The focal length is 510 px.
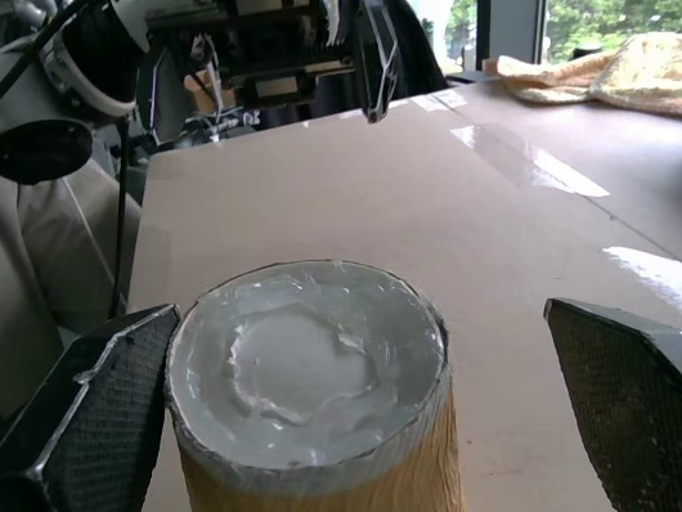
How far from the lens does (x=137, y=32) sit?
278 mm

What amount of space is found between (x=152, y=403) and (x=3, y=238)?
642mm

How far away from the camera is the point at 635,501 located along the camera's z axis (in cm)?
7.4

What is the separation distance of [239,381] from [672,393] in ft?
0.200

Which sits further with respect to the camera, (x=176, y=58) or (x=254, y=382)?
(x=176, y=58)

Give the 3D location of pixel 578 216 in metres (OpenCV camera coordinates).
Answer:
(0.185, -0.031, 0.406)

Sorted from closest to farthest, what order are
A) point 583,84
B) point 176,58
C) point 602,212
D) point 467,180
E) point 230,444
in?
point 230,444 → point 176,58 → point 602,212 → point 467,180 → point 583,84

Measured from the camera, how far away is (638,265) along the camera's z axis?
0.348 m

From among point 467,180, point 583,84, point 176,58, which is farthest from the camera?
point 583,84

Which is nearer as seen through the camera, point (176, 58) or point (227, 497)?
point (227, 497)

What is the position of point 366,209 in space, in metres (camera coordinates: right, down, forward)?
(0.022, -0.042, 0.464)

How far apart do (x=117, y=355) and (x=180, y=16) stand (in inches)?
7.67

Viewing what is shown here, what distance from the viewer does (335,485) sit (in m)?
0.071

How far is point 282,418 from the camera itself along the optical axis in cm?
7.7

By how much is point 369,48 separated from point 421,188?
0.300 meters

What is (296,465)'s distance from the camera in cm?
7.0

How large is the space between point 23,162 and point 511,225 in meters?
0.358

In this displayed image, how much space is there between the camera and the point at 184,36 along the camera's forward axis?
0.224 m

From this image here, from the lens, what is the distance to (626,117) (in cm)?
55.4

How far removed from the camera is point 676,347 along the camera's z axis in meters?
0.072

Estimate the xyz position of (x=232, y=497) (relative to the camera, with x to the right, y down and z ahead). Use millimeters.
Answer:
(-16, 35, 73)

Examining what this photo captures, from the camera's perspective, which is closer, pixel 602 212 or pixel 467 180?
pixel 602 212

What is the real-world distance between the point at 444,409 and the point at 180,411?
4.1cm
